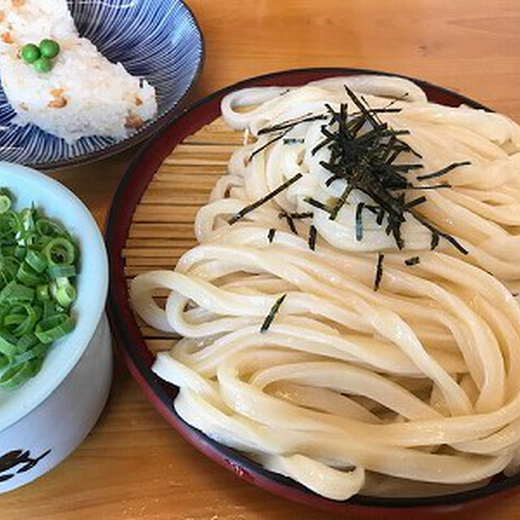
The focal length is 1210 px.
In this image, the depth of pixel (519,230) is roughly 54 centimetres.
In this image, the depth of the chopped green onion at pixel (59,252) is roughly 49 centimetres.
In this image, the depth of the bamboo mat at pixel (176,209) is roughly 58 centimetres.
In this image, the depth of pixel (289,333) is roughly 49 centimetres.
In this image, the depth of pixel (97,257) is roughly 49 centimetres.
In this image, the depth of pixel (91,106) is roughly 64 centimetres.
